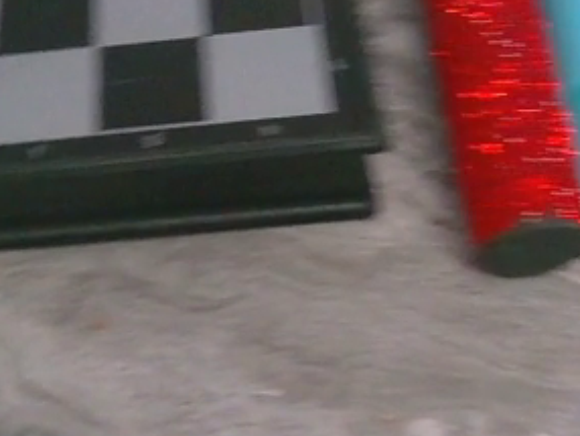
Any idea how far the spot at [11, 347] is from the red tube located at [493, 57]?
About 20.3 centimetres.
Is the spot at [564, 76] less than 50 centimetres away from where the picture was taken? Answer yes or no.
Yes.
I want to know how far the red tube located at [493, 57] is from the camera.
About 30.3 centimetres.
